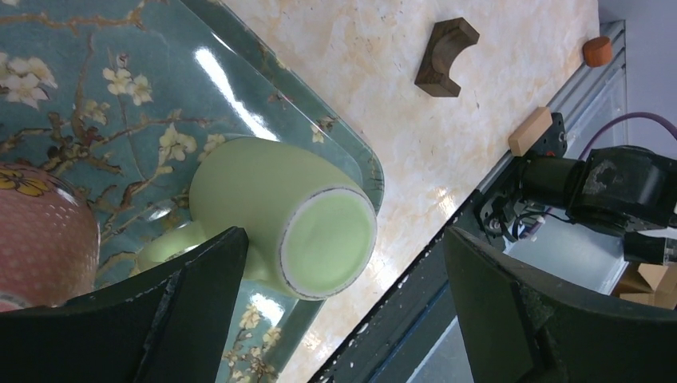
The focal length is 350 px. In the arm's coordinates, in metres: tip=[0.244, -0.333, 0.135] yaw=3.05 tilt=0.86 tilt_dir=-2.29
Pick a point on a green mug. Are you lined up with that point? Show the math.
Green mug: at (269, 189)
Going straight down, the gripper lands at: (331, 230)
Gap right in the picture ≈ -0.021 m
Gap up in the picture ≈ 0.017 m
Picture right, in the arm's axes = (cos(yaw), sin(yaw)) = (cos(3.05), sin(3.05)) = (-0.996, 0.091)
Picture up, in the arm's axes = (-sin(yaw), cos(yaw)) = (-0.091, -0.996)
Move = gap right · picture right + gap up · picture up = -0.021 · (-0.996, 0.091) + 0.017 · (-0.091, -0.996) = (0.019, -0.019) m
Target = tip + move = (0.244, -0.333) + (0.019, -0.019) = (0.263, -0.352) m
Distance to move = √(0.019² + (-0.019)²) = 0.027 m
Lined up (within 0.02 m)? 0.027 ≥ 0.02, so no
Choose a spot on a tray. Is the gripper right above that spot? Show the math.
Tray: at (137, 83)
Going straight down, the gripper lands at: (331, 230)
Gap right in the picture ≈ -0.063 m
Gap up in the picture ≈ 0.069 m
Picture right, in the arm's axes = (cos(yaw), sin(yaw)) = (cos(3.05), sin(3.05)) = (-0.996, 0.091)
Picture up, in the arm's axes = (-sin(yaw), cos(yaw)) = (-0.091, -0.996)
Move = gap right · picture right + gap up · picture up = -0.063 · (-0.996, 0.091) + 0.069 · (-0.091, -0.996) = (0.056, -0.074) m
Target = tip + move = (0.244, -0.333) + (0.056, -0.074) = (0.300, -0.407) m
Distance to move = √(0.056² + (-0.074)²) = 0.093 m
Lined up (within 0.02 m)? 0.093 ≥ 0.02, so no
